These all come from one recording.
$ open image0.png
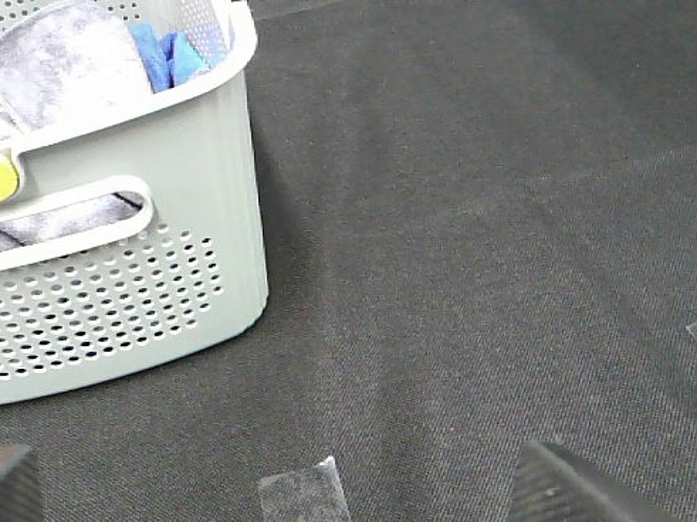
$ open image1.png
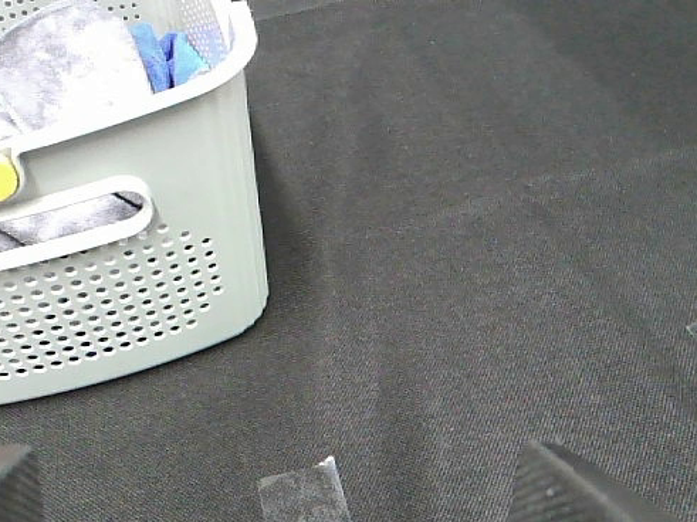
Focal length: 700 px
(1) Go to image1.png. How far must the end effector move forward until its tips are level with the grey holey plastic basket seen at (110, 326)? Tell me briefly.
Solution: About 27.0 centimetres along the axis.
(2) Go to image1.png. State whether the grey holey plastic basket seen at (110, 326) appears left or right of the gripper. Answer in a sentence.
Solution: That's left.
